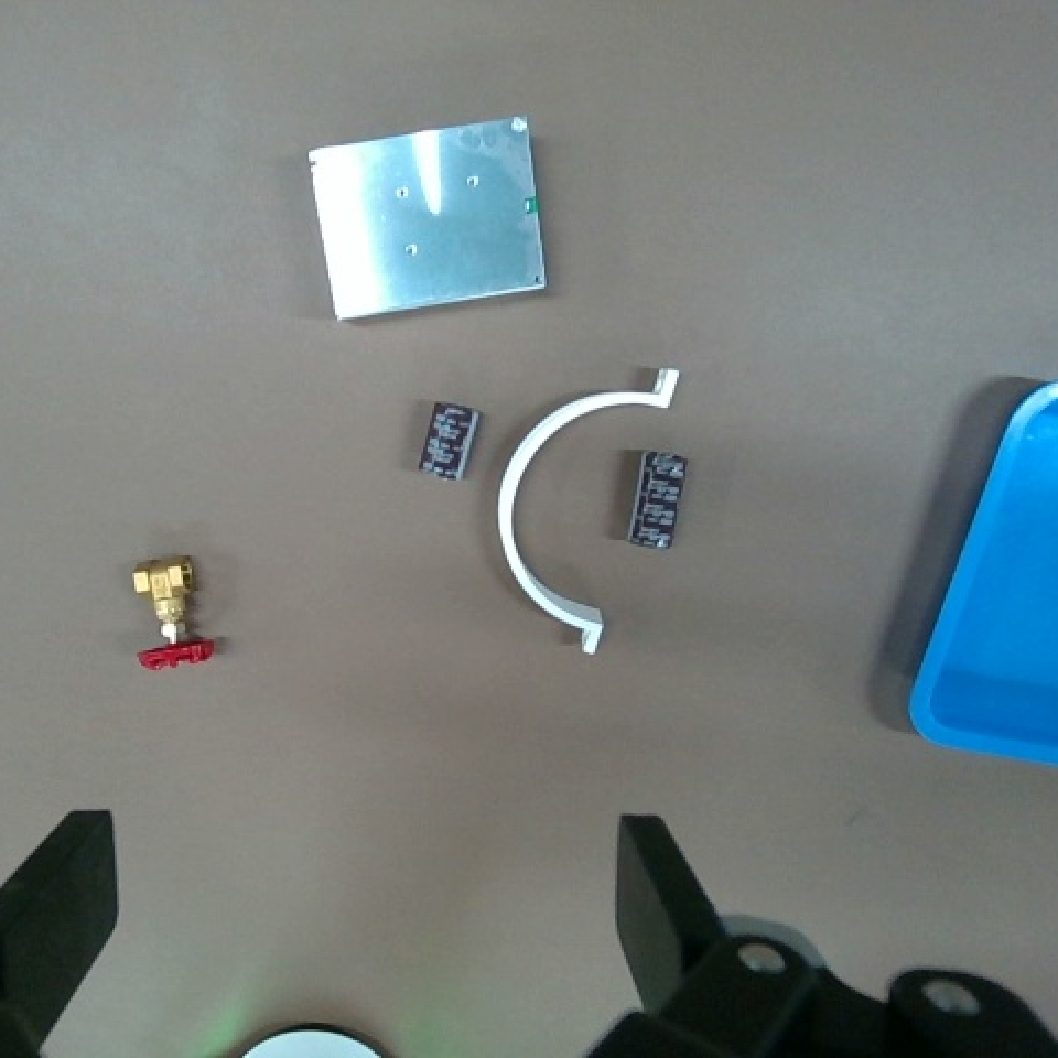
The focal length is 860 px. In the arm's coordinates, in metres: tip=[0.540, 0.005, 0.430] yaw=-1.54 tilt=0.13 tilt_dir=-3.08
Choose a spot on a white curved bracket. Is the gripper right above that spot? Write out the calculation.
White curved bracket: pixel (576, 616)
Where the gripper would land: (401, 492)
Gap right in the image: about 0.119 m
Gap up in the image: about -0.085 m
Image right, in the arm's axes = (cos(yaw), sin(yaw)) = (cos(-1.54), sin(-1.54)) = (0.031, -1.000)
Image up, in the arm's axes = (-sin(yaw), cos(yaw)) = (1.000, 0.031)
Move = gap right * image right + gap up * image up = 0.119 * (0.031, -1.000) + (-0.085) * (1.000, 0.031) = (-0.081, -0.122) m
New position = tip + move = (0.540, 0.005) + (-0.081, -0.122) = (0.459, -0.117) m
Length of the move = sqrt((-0.081)^2 + (-0.122)^2) = 0.146 m
Lined up (within 0.02 m)? 0.146 >= 0.02, so no
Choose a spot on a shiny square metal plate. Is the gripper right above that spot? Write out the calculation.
Shiny square metal plate: pixel (428, 214)
Where the gripper would land: (401, 492)
Gap right in the image: about 0.021 m
Gap up in the image: about 0.175 m
Image right, in the arm's axes = (cos(yaw), sin(yaw)) = (cos(-1.54), sin(-1.54)) = (0.031, -1.000)
Image up, in the arm's axes = (-sin(yaw), cos(yaw)) = (1.000, 0.031)
Move = gap right * image right + gap up * image up = 0.021 * (0.031, -1.000) + 0.175 * (1.000, 0.031) = (0.176, -0.016) m
New position = tip + move = (0.540, 0.005) + (0.176, -0.016) = (0.716, -0.011) m
Length of the move = sqrt(0.176^2 + (-0.016)^2) = 0.177 m
Lined up (within 0.02 m)? 0.177 >= 0.02, so no
